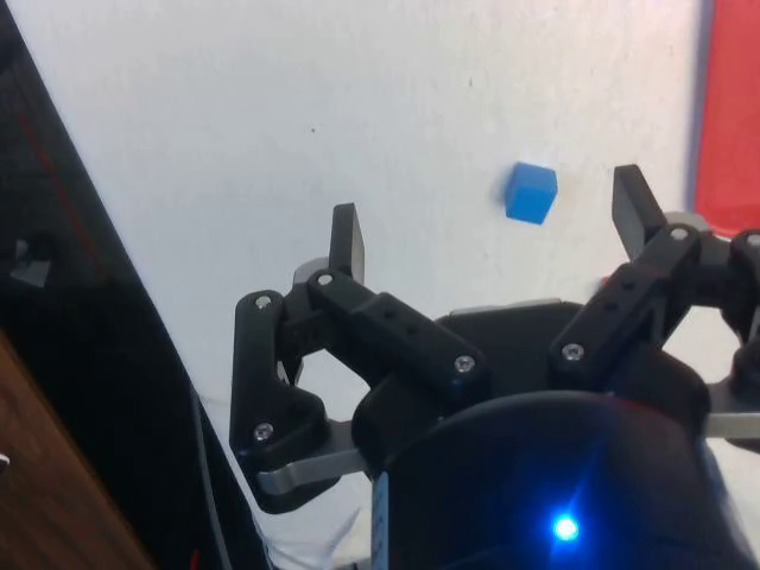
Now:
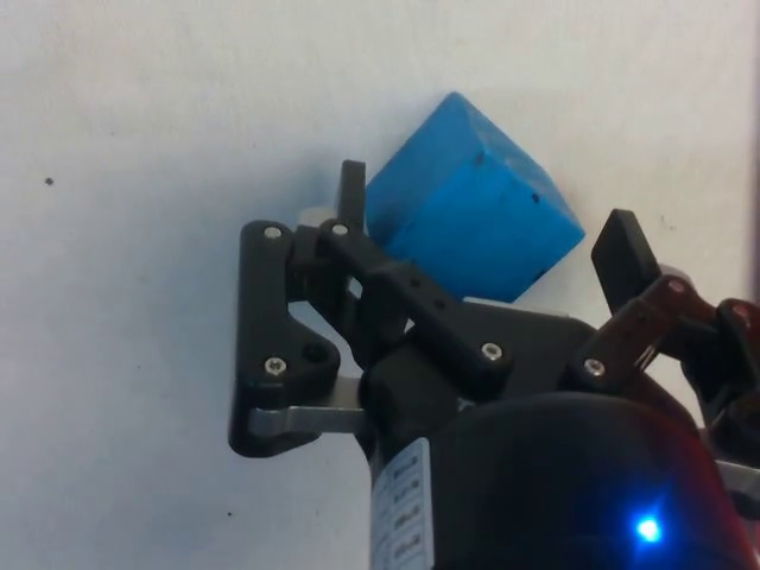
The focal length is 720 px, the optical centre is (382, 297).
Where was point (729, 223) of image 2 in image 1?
out of view
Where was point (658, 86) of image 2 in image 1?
out of view
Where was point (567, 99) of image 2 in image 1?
out of view
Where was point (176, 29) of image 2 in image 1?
out of view
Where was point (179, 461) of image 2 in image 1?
[284, 77]
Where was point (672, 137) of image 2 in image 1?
out of view
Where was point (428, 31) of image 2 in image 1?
out of view
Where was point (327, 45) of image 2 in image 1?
out of view
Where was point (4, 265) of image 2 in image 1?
out of view
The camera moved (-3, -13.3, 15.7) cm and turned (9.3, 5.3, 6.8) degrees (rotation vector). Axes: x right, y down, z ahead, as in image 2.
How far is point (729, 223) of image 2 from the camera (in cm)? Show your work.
In image 1: out of view, so can't triangulate
Estimated depth ≈ 29.1 cm
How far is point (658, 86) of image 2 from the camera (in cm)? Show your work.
In image 1: out of view, so can't triangulate
Estimated depth ≈ 25.8 cm
